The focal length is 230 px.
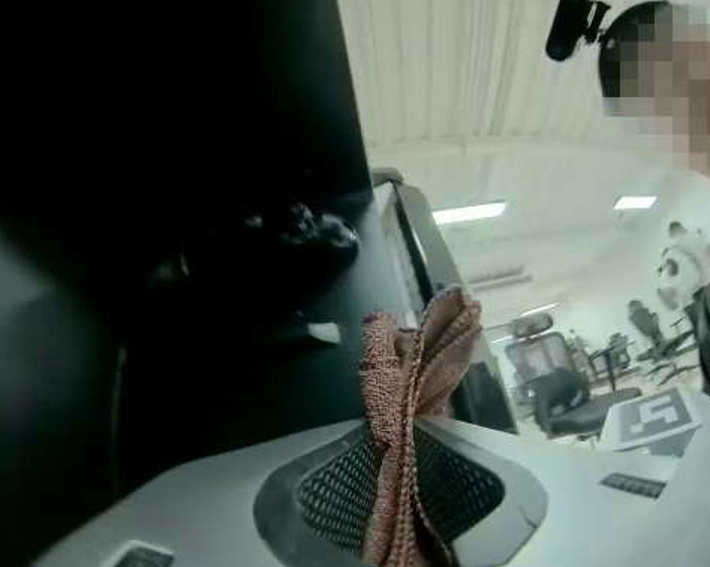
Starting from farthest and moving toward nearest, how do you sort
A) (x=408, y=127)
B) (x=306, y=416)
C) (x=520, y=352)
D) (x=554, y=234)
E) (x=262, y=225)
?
1. (x=554, y=234)
2. (x=408, y=127)
3. (x=520, y=352)
4. (x=262, y=225)
5. (x=306, y=416)

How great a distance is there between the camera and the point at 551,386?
92.7cm

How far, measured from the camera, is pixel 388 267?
19.5cm

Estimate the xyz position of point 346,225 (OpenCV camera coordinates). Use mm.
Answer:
(-8, -51, 195)

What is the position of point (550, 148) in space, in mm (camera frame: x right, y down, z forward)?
(1905, -1438, 1590)

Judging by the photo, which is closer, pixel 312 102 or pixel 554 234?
pixel 312 102

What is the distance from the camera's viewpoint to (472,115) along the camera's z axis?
158.8cm

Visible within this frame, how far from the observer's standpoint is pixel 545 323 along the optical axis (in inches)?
49.08

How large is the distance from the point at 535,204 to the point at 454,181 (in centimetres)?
130.8

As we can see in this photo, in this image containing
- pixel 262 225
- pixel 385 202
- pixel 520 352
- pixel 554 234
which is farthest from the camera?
pixel 554 234

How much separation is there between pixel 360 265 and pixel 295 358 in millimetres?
92

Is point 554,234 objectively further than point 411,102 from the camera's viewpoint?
Yes

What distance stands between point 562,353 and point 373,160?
87.12 inches

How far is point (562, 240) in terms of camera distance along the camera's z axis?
2.71 metres

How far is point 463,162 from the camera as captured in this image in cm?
195.7

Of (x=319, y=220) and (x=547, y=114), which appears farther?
(x=547, y=114)

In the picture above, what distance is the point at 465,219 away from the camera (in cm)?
211.9

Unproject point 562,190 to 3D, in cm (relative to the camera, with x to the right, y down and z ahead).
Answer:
(262.4, -128.6, 208.7)

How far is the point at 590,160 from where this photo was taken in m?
1.66

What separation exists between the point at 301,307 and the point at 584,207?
13.713 feet

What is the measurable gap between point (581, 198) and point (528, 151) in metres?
1.55

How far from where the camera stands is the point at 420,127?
5.725 feet
